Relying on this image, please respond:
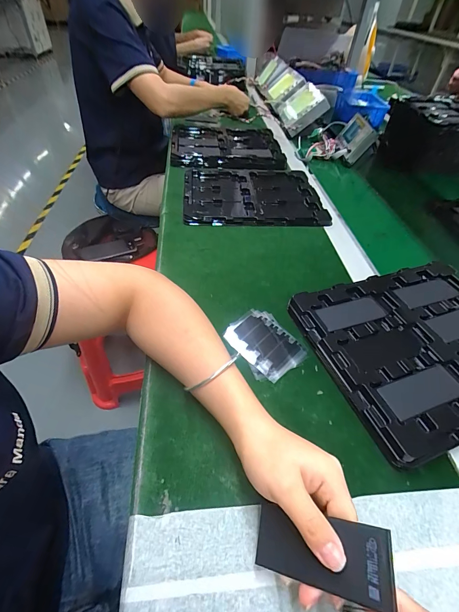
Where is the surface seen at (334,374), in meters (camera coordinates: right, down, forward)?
(0.117, 0.077, 0.331)

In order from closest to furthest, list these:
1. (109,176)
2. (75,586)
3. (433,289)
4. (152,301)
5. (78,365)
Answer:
(152,301), (75,586), (433,289), (78,365), (109,176)

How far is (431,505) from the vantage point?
0.259 meters

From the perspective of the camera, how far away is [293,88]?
103.2cm

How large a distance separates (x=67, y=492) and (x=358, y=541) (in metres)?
0.392

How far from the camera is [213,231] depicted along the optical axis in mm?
529

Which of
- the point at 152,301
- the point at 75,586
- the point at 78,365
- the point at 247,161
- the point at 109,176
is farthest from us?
the point at 109,176

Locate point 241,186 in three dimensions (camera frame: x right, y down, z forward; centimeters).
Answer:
(2.8, -26.5, 66.0)

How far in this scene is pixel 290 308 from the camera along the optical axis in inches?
15.58

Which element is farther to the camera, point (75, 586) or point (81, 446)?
point (81, 446)

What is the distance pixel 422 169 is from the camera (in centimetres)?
80.2

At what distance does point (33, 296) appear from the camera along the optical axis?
9.62 inches

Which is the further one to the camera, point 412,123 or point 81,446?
point 412,123

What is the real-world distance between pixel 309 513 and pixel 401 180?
0.880 metres

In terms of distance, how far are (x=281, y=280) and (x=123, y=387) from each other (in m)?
0.733

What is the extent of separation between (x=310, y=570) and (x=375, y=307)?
30.1 cm

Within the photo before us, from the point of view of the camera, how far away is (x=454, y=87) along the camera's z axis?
40.75 inches

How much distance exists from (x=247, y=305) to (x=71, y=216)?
99.0 cm

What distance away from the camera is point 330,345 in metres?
0.340

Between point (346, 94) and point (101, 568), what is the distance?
1531 mm

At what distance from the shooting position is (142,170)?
3.376 feet

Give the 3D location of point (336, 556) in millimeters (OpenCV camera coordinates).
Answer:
(65, 153, 181)

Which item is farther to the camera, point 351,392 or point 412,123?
point 412,123
